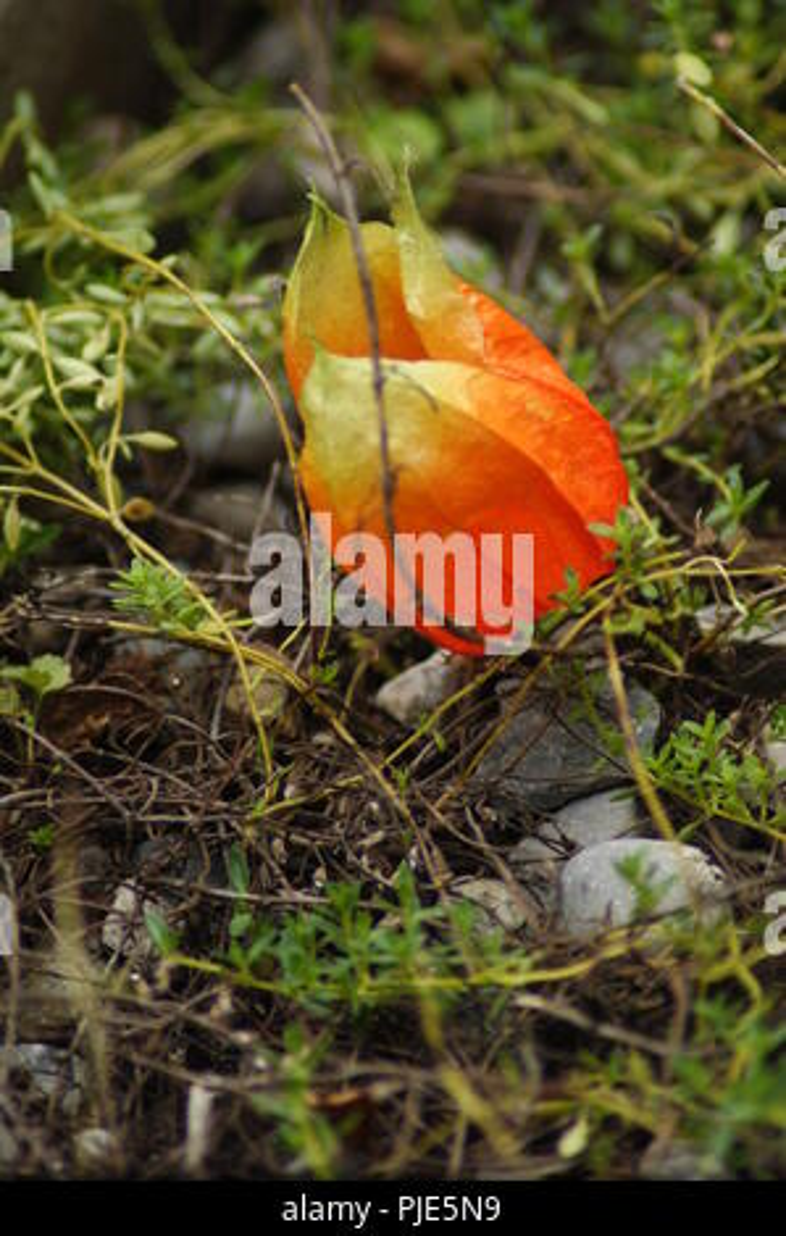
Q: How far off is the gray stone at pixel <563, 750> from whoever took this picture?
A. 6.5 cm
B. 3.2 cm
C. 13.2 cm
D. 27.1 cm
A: D.
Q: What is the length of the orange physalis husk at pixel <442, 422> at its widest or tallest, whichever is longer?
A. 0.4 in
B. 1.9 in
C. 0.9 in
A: B.
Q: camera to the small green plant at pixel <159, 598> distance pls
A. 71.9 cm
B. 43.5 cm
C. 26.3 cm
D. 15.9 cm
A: C.
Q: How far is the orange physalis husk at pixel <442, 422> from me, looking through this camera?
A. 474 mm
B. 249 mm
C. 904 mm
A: B.
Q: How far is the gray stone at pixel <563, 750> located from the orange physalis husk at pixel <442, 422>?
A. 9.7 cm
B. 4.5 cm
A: B.
